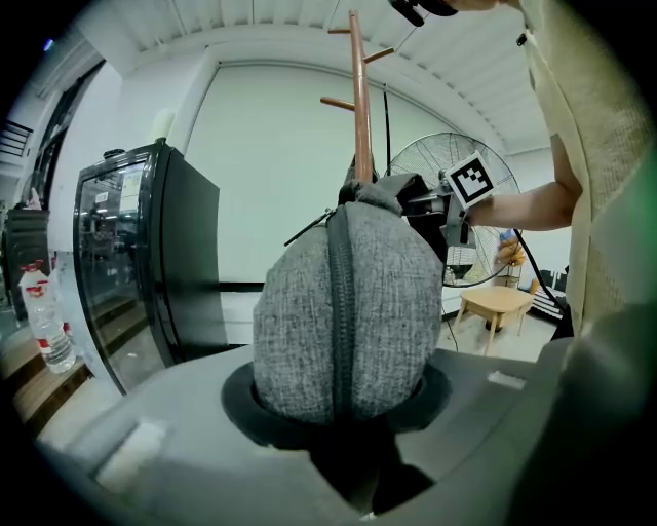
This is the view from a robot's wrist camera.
For the log: distance between the backpack located at x=343, y=309 and point x=291, y=177? Tell me briefly.
Roughly 1.197 metres.
For the log: distance between point x=229, y=256 and point x=359, y=315? Tell me briefly.
Roughly 1.200 metres.
For the log: distance between point x=447, y=236 and point x=361, y=126? Tell me briefly.
Roughly 0.267 metres.
